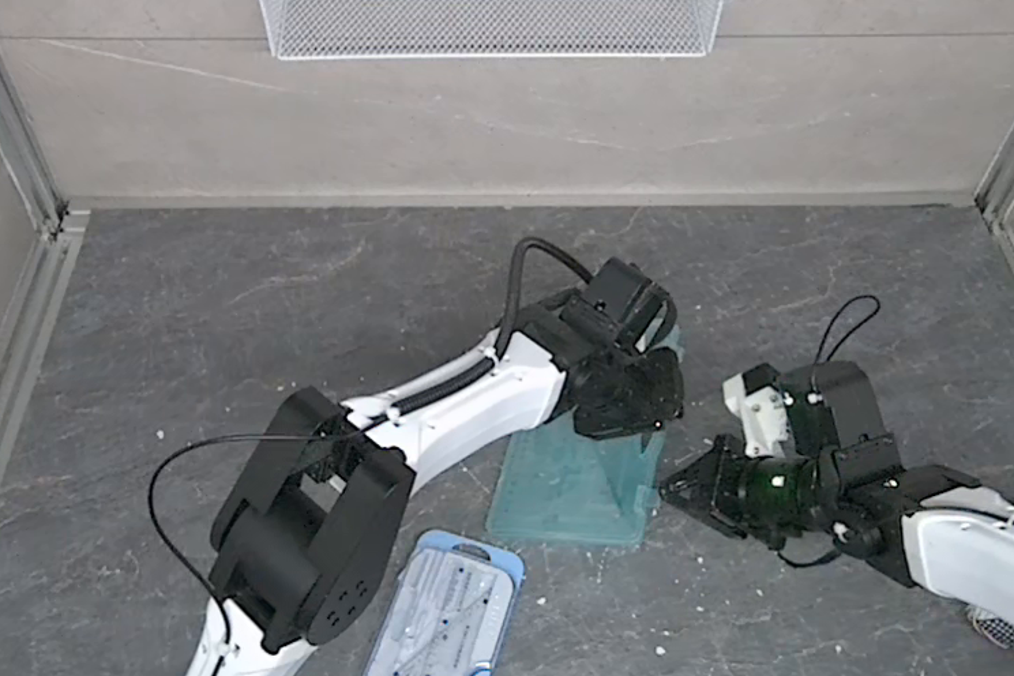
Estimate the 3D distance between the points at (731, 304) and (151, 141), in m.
0.715
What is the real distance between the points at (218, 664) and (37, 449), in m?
0.510
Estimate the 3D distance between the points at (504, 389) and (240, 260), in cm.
59.5
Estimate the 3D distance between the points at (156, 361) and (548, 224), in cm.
48.4
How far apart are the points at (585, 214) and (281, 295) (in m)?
0.382
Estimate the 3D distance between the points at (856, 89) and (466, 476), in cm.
63.3
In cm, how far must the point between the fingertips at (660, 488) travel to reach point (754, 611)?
14.4
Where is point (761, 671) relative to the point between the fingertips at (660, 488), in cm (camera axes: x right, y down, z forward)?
8.4, 15.5, -2.4
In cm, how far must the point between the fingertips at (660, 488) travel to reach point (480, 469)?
19.0
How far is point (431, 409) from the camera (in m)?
0.622
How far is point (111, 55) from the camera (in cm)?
111.0
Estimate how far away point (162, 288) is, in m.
1.151
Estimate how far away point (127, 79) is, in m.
1.138
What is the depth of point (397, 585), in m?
0.899
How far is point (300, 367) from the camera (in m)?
1.083
